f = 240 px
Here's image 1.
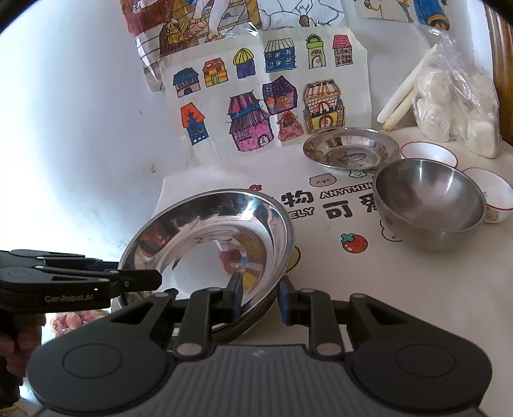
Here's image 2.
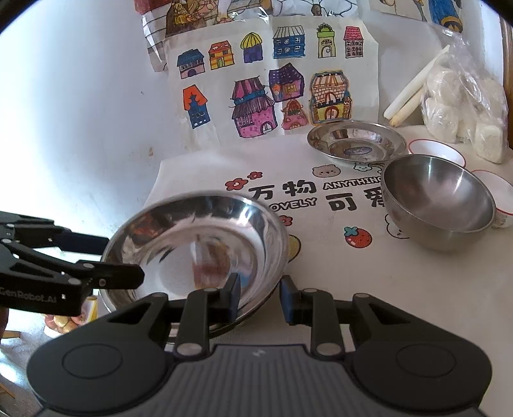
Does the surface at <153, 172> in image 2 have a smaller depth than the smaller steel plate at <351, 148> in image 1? No.
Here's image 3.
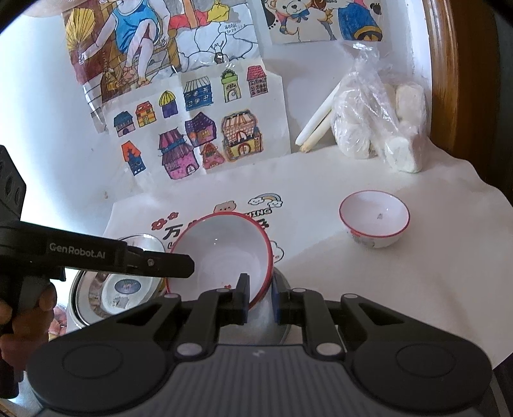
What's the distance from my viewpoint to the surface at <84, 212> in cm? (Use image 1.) 50.0 cm.
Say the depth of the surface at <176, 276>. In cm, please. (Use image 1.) 19.2 cm.
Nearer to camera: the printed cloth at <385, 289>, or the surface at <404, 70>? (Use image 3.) The printed cloth at <385, 289>.
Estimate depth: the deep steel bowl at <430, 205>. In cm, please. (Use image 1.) 20.9 cm.
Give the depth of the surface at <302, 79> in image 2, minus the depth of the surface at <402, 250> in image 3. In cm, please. 10.6 cm.
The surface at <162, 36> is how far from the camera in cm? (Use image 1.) 28.7 cm.
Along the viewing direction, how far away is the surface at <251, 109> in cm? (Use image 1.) 39.2 cm.
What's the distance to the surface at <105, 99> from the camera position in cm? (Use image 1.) 34.2 cm.
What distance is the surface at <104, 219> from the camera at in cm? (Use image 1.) 52.1 cm.
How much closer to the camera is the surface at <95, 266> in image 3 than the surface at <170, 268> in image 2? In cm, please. 8.7 cm.
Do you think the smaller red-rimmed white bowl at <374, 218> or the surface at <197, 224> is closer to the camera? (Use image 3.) The surface at <197, 224>.
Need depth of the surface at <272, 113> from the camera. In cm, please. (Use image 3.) 44.3 cm.
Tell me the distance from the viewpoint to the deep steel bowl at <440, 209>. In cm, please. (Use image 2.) 19.4 cm.
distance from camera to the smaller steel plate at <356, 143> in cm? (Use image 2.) 35.8 cm.
